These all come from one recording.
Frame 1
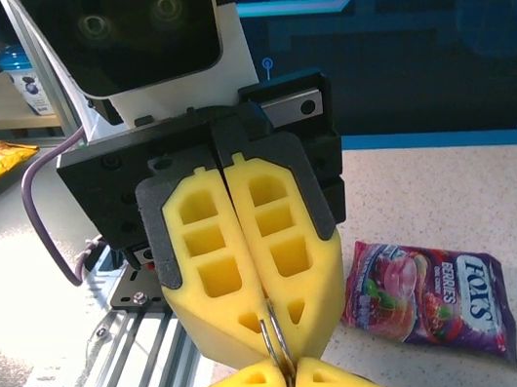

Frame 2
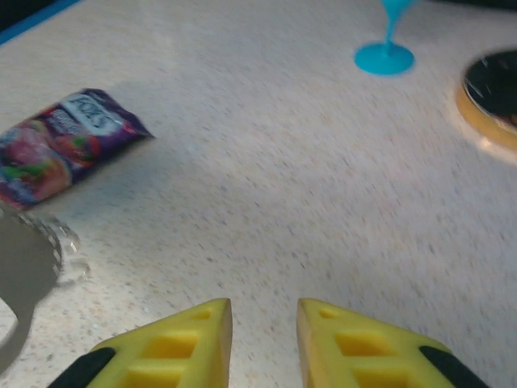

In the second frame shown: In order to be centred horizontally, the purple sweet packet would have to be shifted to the right.
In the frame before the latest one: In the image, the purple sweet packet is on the right.
